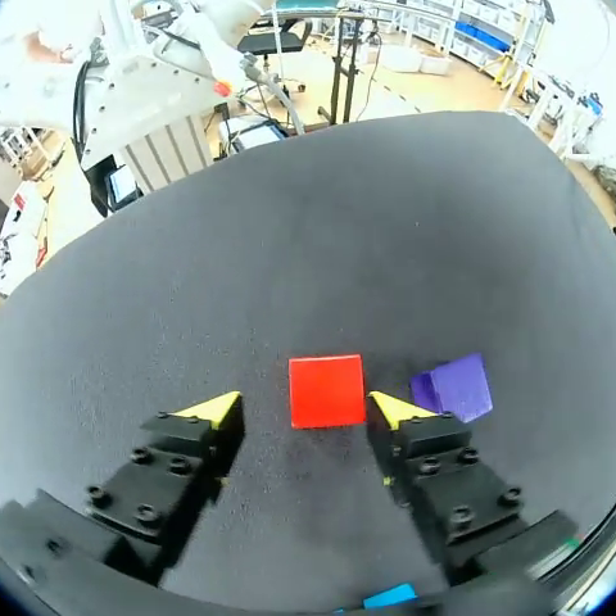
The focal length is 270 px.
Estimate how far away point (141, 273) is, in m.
0.155
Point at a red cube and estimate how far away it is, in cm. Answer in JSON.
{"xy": [326, 392], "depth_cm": 10.6}
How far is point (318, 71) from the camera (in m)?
1.727
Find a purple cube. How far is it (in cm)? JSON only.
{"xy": [454, 389], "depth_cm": 10.6}
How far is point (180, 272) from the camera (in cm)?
15.5
